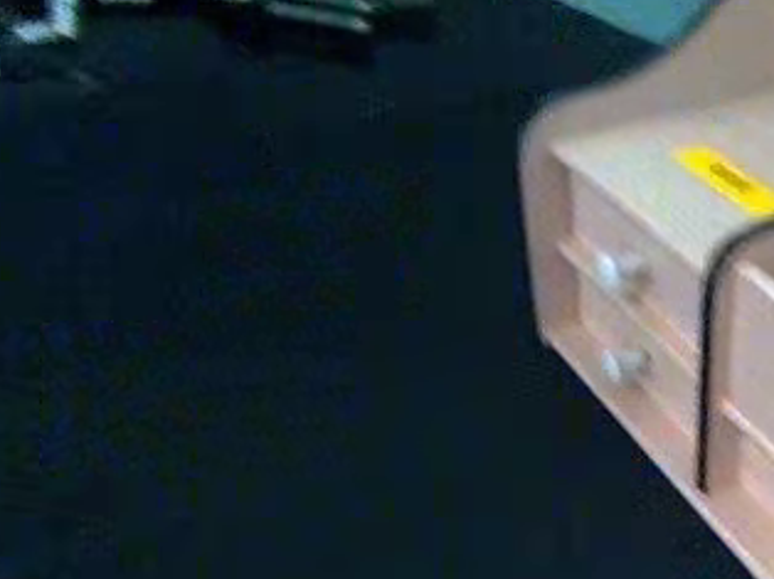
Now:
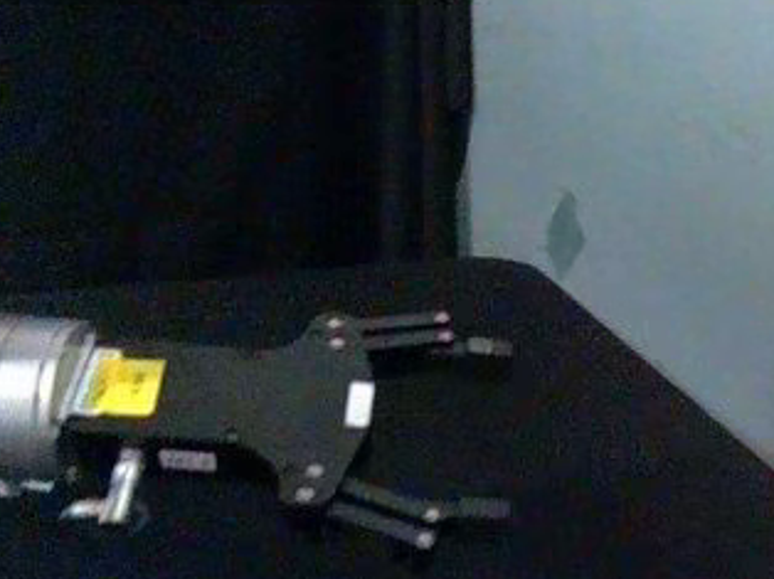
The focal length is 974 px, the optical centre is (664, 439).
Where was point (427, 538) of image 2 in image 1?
[364, 25]
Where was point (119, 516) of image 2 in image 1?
[65, 31]
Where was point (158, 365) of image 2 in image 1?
out of view
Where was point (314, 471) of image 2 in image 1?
out of view
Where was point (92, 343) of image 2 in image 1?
out of view
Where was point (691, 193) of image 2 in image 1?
out of view
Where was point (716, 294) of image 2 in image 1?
out of view
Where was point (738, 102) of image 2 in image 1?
out of view
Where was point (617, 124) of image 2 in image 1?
out of view
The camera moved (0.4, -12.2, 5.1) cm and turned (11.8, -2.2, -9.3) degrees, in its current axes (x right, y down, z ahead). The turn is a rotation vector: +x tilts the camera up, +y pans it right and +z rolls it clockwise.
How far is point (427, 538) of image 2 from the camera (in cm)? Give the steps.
In image 1: (364, 25)
Lens distortion: small
Corrected for the turn = (364, 25) rotated by (-11.8, 2.2, 9.3) degrees = (472, 212)
Shift in y = 212 - 538 = -326 px
Pixels from centre = 212 - 439 = -227 px
Depth = (focal length * move down - pixels from centre * move ahead) / shift = (974 * (-12.2) - (-227) * 5.1) / (-326) = (-11882.8 - (-1157.7)) / (-326) = -10725.1 / (-326) = 32.9 cm
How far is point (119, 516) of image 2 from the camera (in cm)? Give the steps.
In image 1: (65, 31)
Lens distortion: too large to triangulate
Depth by eye: about 31.3 cm
